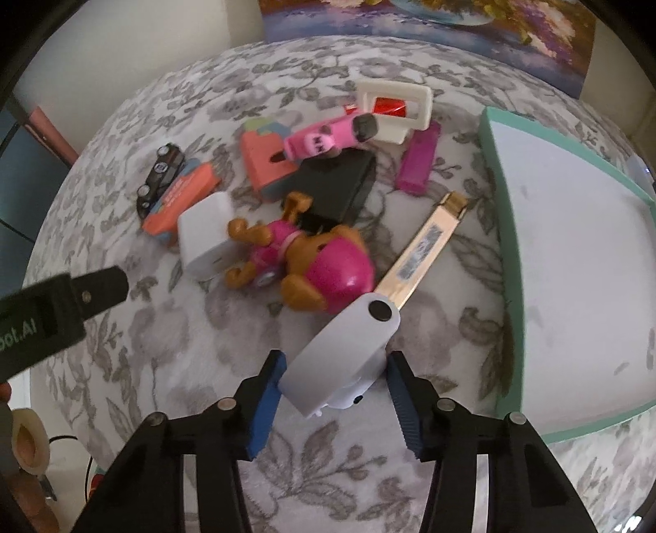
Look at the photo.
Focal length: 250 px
**Question:** Need to know the nearer one: the surface at (452, 251) or the surface at (507, 450).
**Answer:** The surface at (507, 450)

**Question:** Need to know the nearer one: the surface at (383, 154) or the surface at (292, 458).
**Answer:** The surface at (292, 458)

**Question:** I want to know how far the surface at (133, 328) is from the camera. Roughly is fine.
**Answer:** ~15cm

**Question:** what is distance of the surface at (270, 165) to the camera
Roughly is fine.
**Answer:** ~16cm

**Question:** In this picture, how far from the camera is the surface at (404, 145)? Roughly is fine.
**Answer:** ~17cm

